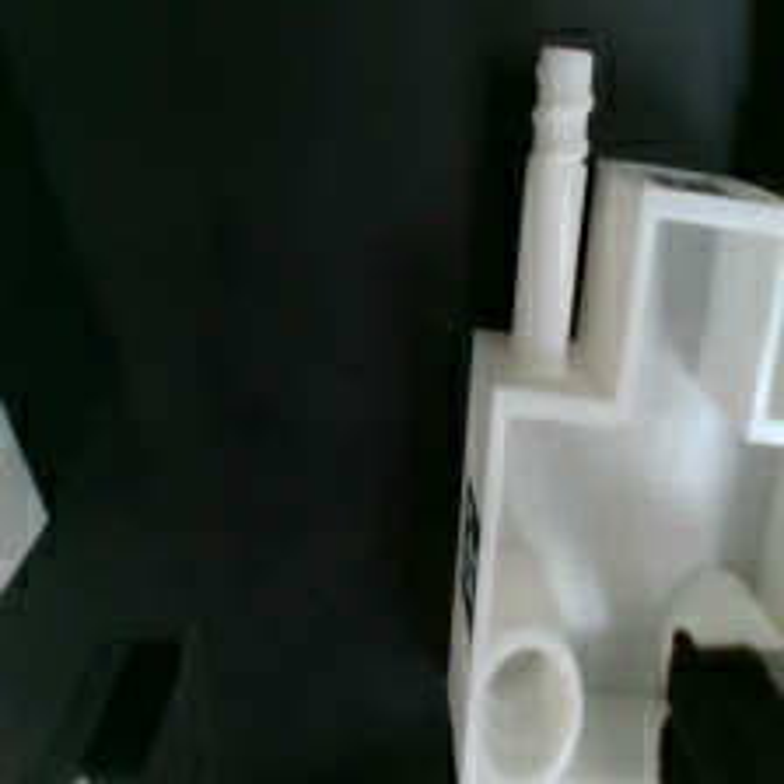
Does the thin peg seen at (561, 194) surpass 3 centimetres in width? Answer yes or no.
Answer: No.
